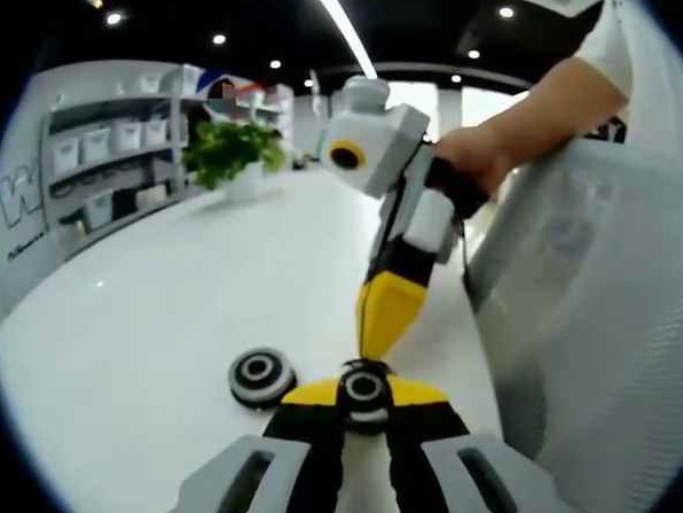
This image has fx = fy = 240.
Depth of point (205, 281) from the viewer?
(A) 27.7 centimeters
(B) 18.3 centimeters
(A)
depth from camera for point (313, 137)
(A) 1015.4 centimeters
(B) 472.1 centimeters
(B)
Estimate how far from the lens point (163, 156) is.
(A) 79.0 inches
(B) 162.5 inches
(A)
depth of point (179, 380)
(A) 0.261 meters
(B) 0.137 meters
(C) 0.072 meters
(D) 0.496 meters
(B)
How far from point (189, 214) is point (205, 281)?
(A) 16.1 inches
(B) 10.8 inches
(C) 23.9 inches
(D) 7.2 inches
(C)
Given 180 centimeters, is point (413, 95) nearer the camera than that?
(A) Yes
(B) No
(B)
